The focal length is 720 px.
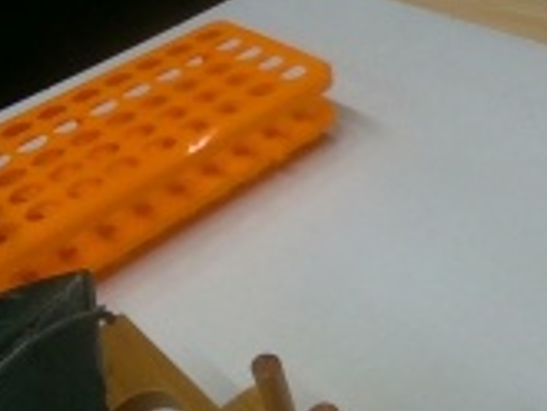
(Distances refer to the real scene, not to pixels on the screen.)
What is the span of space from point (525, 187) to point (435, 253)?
0.068m

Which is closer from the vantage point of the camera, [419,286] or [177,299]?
[419,286]

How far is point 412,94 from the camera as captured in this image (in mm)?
470

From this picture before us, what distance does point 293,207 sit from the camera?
405mm

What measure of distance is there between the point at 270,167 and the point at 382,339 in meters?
0.159

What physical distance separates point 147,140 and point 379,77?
17.8 centimetres

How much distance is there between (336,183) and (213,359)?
13.4 centimetres

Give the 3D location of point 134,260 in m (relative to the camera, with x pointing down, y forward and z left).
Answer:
(0.030, 0.400, 0.073)

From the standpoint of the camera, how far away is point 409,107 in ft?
1.505

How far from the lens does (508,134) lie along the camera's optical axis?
414 millimetres

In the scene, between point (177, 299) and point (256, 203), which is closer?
point (177, 299)

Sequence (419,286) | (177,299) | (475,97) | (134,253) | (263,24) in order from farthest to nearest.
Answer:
1. (263,24)
2. (475,97)
3. (134,253)
4. (177,299)
5. (419,286)

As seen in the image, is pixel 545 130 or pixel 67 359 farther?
pixel 545 130

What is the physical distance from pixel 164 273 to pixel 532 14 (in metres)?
0.366

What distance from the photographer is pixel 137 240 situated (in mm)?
385

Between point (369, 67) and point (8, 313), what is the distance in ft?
1.490

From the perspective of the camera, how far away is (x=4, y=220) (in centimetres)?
36.8

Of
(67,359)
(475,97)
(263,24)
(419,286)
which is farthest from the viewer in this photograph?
(263,24)

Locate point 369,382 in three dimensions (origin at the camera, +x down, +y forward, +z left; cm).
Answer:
(7.5, 29.7, -4.1)

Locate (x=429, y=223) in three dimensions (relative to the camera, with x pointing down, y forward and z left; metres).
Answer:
(0.009, 0.367, -0.081)

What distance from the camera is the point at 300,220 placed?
39.3 centimetres

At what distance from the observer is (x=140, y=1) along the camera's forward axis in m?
1.264

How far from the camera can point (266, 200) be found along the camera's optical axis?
16.31 inches
